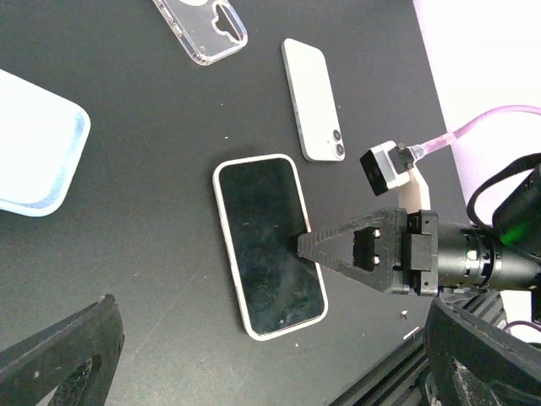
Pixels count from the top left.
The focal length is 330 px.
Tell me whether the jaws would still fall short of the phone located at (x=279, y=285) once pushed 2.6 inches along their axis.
yep
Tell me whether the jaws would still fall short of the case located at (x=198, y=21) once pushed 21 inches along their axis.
nope
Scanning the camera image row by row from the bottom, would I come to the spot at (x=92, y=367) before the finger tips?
yep
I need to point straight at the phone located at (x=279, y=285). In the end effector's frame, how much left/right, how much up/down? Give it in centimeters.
right: 0.4 centimeters, down: 11.9 centimeters
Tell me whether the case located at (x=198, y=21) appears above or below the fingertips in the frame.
above
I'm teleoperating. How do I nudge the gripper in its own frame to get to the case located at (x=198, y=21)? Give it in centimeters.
left: 7.1 centimeters, up: 9.3 centimeters, forward: 26.7 centimeters
